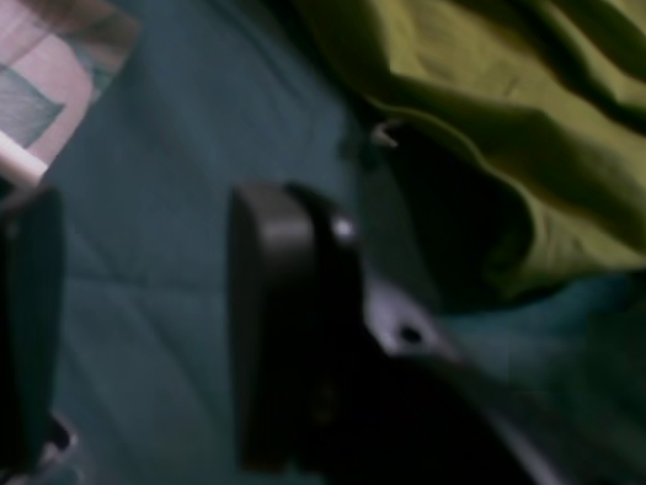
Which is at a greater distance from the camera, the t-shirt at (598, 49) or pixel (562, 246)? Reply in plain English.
Comparing the t-shirt at (598, 49) with pixel (562, 246), the object at greater depth is the t-shirt at (598, 49).
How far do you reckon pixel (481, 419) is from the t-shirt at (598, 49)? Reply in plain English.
As the crow flies, pixel (481, 419) to the t-shirt at (598, 49) is 40.0 centimetres.
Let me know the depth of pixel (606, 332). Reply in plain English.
The distance from the camera to pixel (606, 332) is 38.0 centimetres.
